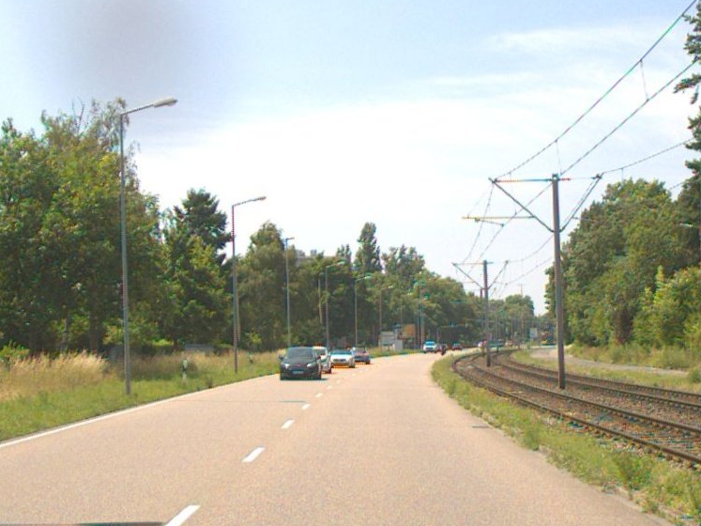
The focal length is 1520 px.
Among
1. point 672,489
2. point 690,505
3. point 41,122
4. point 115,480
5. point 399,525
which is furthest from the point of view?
point 41,122

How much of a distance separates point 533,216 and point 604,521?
41.6 meters

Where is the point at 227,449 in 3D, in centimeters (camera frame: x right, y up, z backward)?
(-188, -272, -2310)

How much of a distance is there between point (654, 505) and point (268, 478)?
5068 mm

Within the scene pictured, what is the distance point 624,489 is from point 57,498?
6072 mm

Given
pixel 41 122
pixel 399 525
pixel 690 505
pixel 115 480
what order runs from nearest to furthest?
1. pixel 399 525
2. pixel 690 505
3. pixel 115 480
4. pixel 41 122

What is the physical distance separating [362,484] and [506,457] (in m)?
4.61

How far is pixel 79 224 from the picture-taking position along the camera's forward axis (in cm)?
6506

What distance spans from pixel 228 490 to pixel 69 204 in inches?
2000

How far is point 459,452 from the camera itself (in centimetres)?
2289

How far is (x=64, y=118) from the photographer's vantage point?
75.4 m

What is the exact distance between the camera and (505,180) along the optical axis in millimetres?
54540

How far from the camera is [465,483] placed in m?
17.3

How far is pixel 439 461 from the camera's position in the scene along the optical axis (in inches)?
819

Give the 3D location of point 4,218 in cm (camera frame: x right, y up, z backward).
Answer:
(-1452, 176, -6429)

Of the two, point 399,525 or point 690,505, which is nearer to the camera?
point 399,525

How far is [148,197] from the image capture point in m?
77.7

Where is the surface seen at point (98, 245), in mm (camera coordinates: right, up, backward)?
(-10574, 664, -64181)

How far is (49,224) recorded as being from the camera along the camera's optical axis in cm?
6399

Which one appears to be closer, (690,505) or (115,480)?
(690,505)

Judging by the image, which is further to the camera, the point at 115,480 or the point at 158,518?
the point at 115,480

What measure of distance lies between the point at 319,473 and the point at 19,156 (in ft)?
163

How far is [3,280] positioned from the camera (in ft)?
226
